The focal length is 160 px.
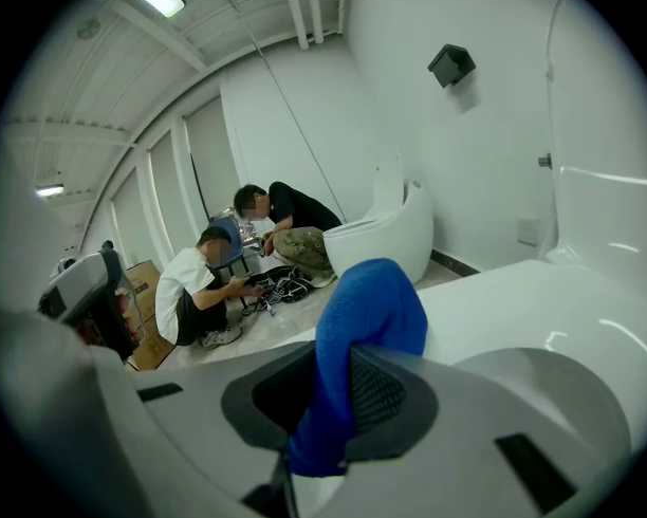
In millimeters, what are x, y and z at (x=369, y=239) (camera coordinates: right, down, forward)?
(219, -95, 742)

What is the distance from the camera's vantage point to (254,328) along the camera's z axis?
0.898 m

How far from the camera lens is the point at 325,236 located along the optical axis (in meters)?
0.878

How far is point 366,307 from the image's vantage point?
10.8 cm

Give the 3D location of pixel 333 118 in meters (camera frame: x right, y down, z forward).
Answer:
(0.076, -1.310, 1.221)

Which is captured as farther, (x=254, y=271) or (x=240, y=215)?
(x=254, y=271)

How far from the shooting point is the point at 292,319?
0.895 meters

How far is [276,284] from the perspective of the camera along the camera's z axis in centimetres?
112.3

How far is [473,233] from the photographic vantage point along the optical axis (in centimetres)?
60.8

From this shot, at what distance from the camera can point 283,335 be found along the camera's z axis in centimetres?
77.9

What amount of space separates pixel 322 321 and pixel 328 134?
168.0 cm

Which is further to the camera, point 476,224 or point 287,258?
point 287,258

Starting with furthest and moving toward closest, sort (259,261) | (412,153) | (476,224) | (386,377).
(259,261), (412,153), (476,224), (386,377)

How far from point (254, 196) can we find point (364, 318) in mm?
1136

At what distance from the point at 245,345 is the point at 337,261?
0.687 metres

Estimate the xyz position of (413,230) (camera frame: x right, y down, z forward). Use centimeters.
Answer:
(44.9, -14.3, 72.2)

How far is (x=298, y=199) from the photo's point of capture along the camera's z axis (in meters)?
1.090

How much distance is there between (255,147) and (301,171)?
569mm

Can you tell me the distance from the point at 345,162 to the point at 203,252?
134.3 cm

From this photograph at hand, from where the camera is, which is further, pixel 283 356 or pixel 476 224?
pixel 476 224

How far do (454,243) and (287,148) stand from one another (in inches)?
63.18

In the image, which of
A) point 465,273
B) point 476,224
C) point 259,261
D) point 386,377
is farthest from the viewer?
point 259,261

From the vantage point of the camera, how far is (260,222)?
158.2cm
